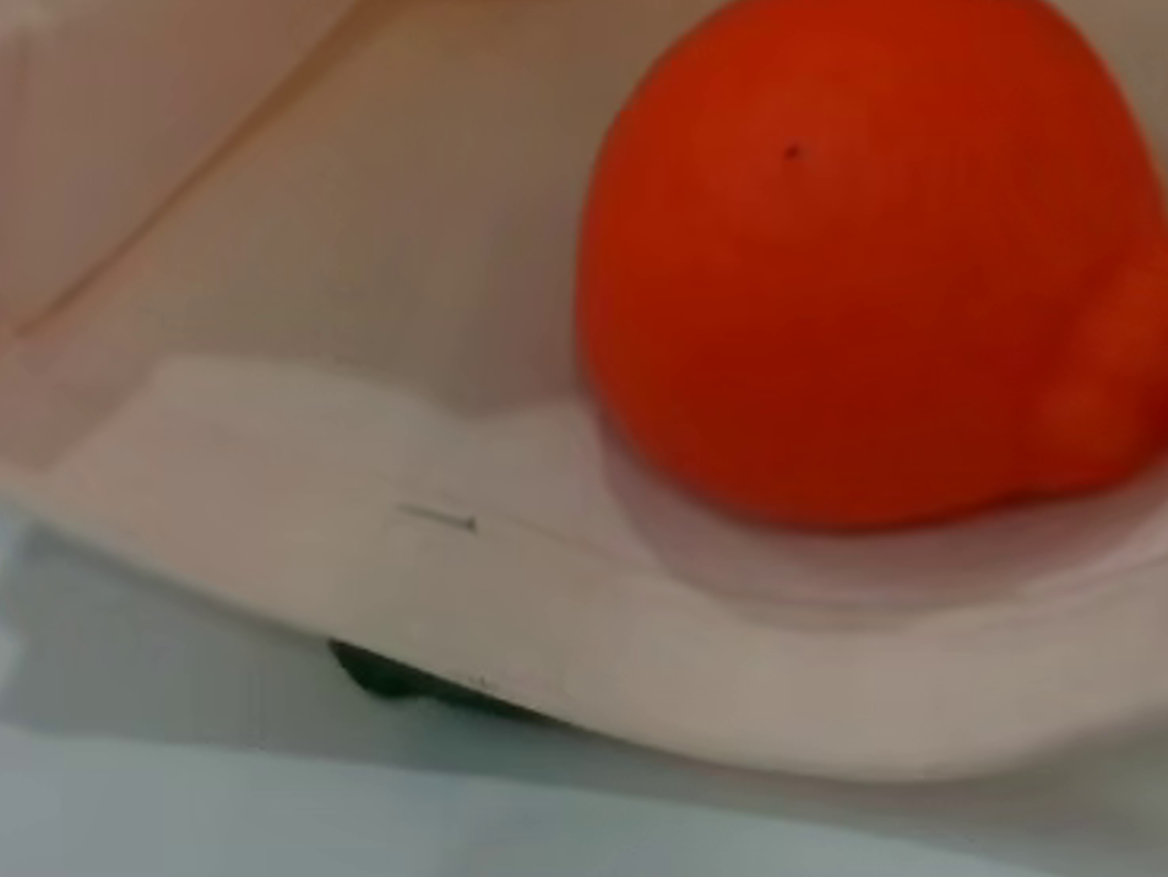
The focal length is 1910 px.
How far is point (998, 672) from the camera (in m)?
0.261
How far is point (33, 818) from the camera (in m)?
0.295
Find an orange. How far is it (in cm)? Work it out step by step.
Pixel: (891, 283)
Edge pixels: (581, 311), (1158, 180)
Apparent size = √((1158 - 581)² + (311 - 180)²) = 592 px
Actual size ≈ 7.9 cm
Depth = focal length × actual size / apparent size = 1910 × 7.9 / 592 = 25.5 cm
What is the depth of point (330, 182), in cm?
36.3
